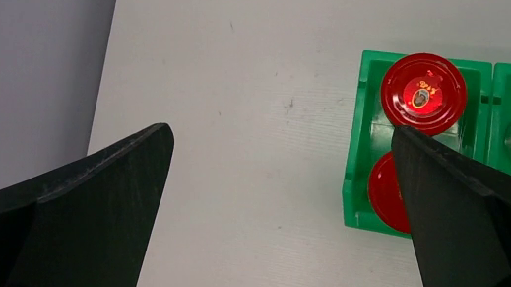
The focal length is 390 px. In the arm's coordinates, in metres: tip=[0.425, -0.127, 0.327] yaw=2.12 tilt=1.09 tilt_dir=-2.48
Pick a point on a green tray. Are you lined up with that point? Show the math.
Green tray: at (358, 142)
Where the gripper would land if it went straight down: (349, 153)
Gap right in the picture ≈ 0.016 m
Gap up in the picture ≈ 0.008 m
Picture right, in the arm's axes = (cos(yaw), sin(yaw)) = (cos(2.12), sin(2.12)) = (-0.522, 0.853)
Picture up, in the arm's axes = (-sin(yaw), cos(yaw)) = (-0.853, -0.522)
Move = gap right × picture right + gap up × picture up = 0.016 × (-0.522, 0.853) + 0.008 × (-0.853, -0.522) = (-0.015, 0.009) m
New position = tip + move = (0.425, -0.127) + (-0.015, 0.009) = (0.410, -0.118) m
Distance to move = √((-0.015)² + 0.009²) = 0.017 m
Lined up (within 0.02 m)? 0.017 < 0.02, so yes
